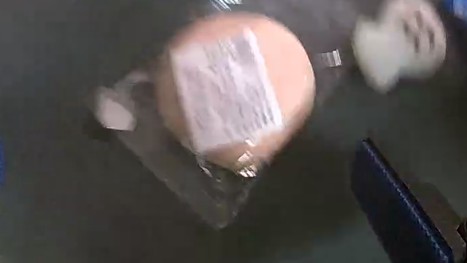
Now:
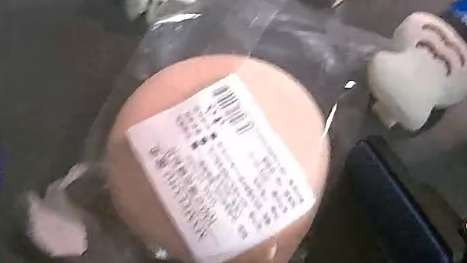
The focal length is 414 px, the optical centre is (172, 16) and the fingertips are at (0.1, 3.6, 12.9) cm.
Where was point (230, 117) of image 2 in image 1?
[241, 56]
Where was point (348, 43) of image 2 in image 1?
[341, 14]
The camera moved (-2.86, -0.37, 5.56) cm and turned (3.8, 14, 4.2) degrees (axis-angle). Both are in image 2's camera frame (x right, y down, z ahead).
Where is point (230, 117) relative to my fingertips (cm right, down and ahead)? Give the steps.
In image 1: (241, 56)
Lens distortion: small
With the camera's turn undone = (241, 56) rotated by (-3.8, -14, -4.2) degrees = (143, 82)
Disparity in x = 143 - 230 = -87 px
Pixels from centre = 143 - 172 = -29 px
Depth = (focal length * move right - pixels from centre * move ahead) / disparity = (414 * (-2.86) - (-29) * 5.56) / (-87) = (-1184.04 - (-161.24)) / (-87) = -1022.8 / (-87) = 11.8 cm
Right of the camera = (x - centre x) * depth / focal length = (230 - 172) * 11.8 / 414 = 1.7 cm
Down from the camera = (y - centre y) * depth / focal length = (117 - 16) * 11.8 / 414 = 2.9 cm
Offset = (right, down, depth) - fingertips = (1.7, 2.9, 11.8) - (0.1, 3.6, 12.9) = (1.6, -0.7, -1.1) cm
Between the fingers? maybe
